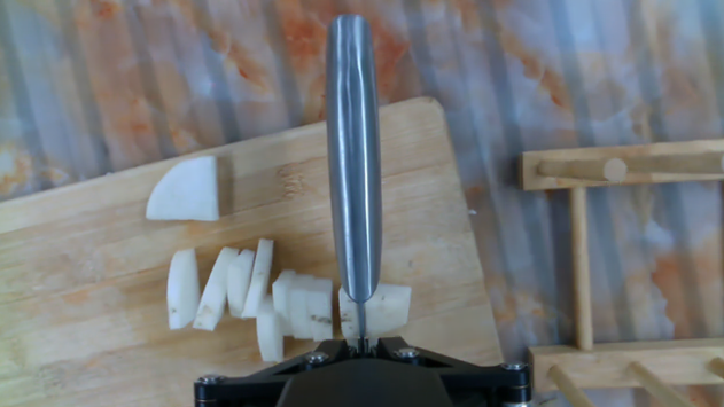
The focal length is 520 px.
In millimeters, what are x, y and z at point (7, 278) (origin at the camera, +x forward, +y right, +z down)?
(305, -208, 44)

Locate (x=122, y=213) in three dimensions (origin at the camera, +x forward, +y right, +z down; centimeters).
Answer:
(29.9, -13.7, 0.6)

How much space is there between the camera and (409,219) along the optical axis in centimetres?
28.9

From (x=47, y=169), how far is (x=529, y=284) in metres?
0.298

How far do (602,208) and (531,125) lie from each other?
6.3 cm

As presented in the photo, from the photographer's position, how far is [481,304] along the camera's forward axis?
0.289m

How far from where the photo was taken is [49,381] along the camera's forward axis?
1.007 feet

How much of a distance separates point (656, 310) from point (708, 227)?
56 mm

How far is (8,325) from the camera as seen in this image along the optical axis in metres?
0.306

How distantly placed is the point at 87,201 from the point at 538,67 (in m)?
0.269

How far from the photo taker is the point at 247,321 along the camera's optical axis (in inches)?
11.70

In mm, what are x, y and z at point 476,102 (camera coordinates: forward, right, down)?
(301, 66, -58)

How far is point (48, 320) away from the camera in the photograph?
305mm

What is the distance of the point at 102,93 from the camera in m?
0.314

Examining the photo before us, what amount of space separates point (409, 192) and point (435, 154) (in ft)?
0.084

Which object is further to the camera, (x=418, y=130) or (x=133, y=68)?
(x=133, y=68)

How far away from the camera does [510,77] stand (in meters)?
0.299

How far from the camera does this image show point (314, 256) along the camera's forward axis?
293mm

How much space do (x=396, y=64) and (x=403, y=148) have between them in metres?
0.052
